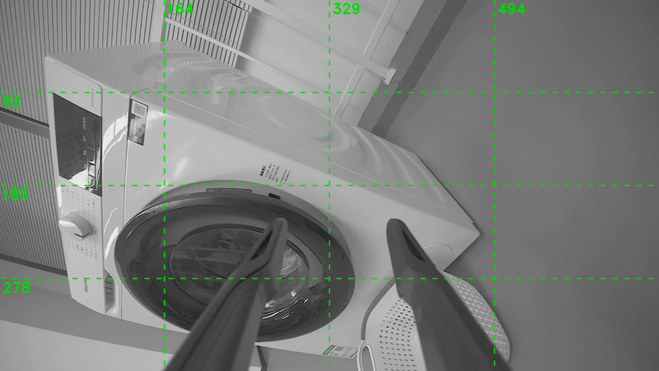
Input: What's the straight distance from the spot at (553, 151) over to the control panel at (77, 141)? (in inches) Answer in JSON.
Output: {"answer_in": 33.2}
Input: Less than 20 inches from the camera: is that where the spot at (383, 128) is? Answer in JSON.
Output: {"answer": false}
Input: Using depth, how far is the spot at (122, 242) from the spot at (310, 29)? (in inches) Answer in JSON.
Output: {"answer_in": 37.2}
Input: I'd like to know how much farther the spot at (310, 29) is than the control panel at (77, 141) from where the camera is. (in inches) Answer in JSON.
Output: {"answer_in": 23.3}
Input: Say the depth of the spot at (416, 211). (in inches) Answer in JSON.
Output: {"answer_in": 19.0}
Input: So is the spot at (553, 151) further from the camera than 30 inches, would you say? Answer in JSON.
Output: {"answer": false}
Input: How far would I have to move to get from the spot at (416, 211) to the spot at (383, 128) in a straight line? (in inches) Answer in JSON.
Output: {"answer_in": 29.9}
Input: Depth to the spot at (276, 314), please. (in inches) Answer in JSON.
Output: {"answer_in": 24.1}
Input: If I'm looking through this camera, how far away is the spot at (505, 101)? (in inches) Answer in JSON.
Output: {"answer_in": 24.6}
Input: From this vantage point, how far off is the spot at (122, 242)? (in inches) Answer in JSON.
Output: {"answer_in": 17.1}
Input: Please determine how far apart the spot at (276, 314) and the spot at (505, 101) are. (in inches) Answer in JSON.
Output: {"answer_in": 30.6}
